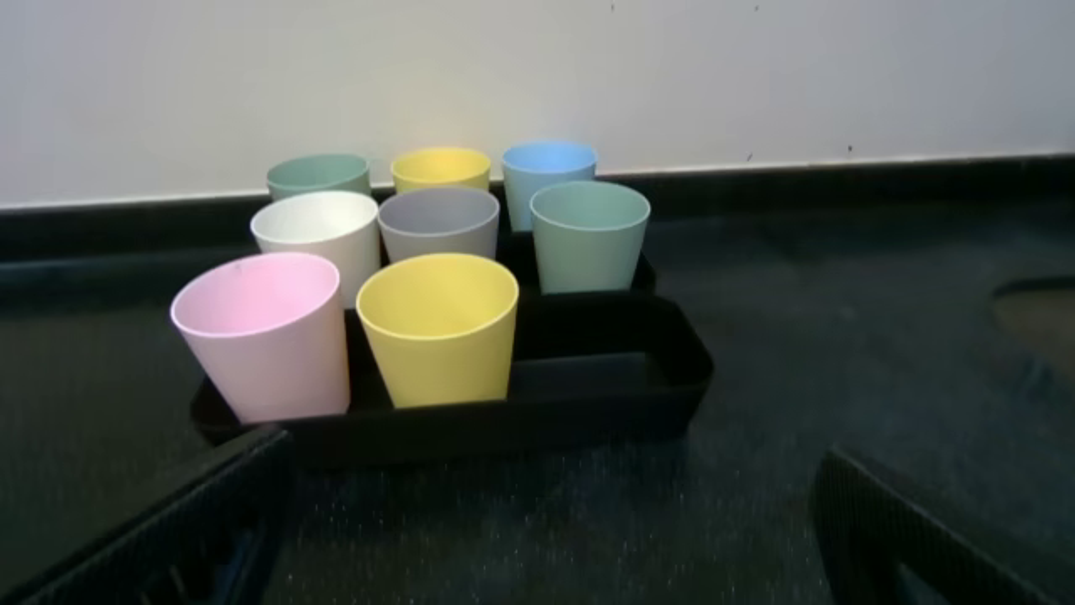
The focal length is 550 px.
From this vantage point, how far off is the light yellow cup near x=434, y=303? 0.300 m
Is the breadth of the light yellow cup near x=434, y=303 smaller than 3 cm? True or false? False
